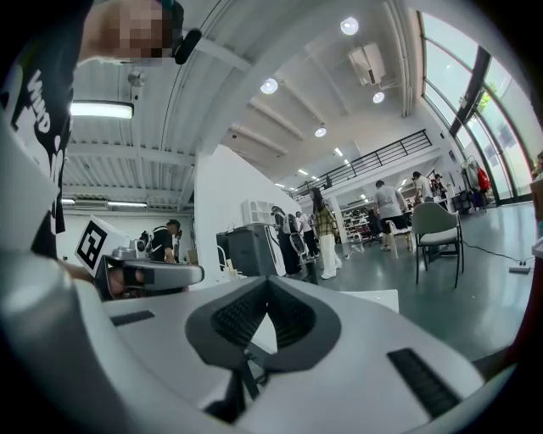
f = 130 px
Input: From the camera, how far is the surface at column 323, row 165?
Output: 7.32 meters
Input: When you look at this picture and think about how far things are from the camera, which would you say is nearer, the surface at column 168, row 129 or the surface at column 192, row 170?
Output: the surface at column 168, row 129
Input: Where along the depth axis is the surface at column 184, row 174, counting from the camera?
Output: 2.64 meters
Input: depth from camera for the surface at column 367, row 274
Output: 1.64 meters
